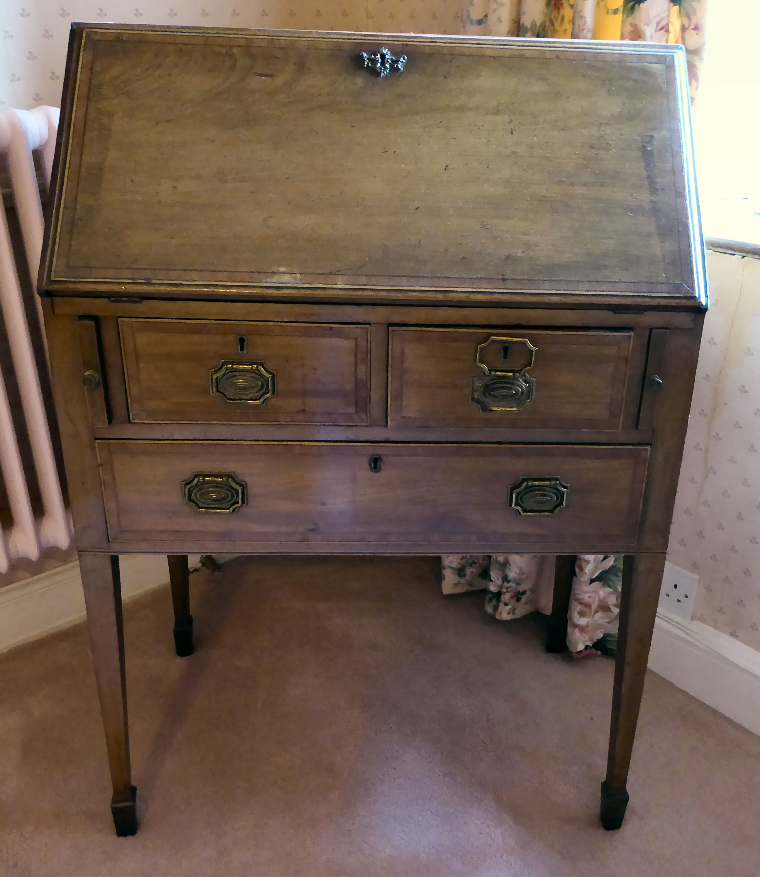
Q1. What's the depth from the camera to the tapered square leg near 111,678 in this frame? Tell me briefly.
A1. 1.39 meters, roughly.

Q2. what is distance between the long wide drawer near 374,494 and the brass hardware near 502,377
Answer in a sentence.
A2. It's about 0.21 meters.

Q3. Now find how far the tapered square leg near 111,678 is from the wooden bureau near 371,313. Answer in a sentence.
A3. It's about 0.58 meters.

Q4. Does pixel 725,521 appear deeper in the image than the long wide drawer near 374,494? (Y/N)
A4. Y.

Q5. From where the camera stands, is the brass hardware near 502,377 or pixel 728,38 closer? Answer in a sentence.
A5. The brass hardware near 502,377 is closest.

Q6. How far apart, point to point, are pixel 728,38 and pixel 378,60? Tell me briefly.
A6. Looks like 0.61 meters.

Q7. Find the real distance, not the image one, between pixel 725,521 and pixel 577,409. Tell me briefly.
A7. approx 0.51 meters

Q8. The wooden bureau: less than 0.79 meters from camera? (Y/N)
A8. N.

